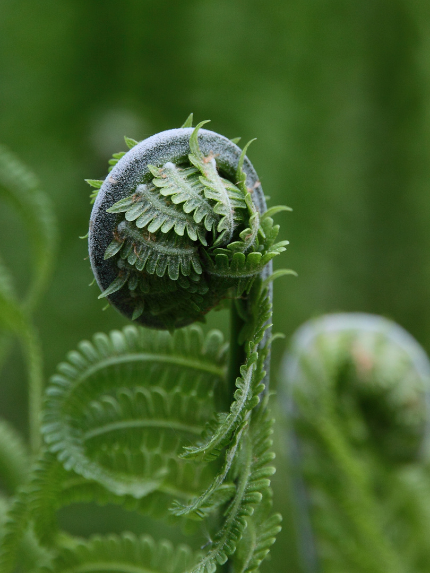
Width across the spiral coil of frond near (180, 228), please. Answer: 3.8cm
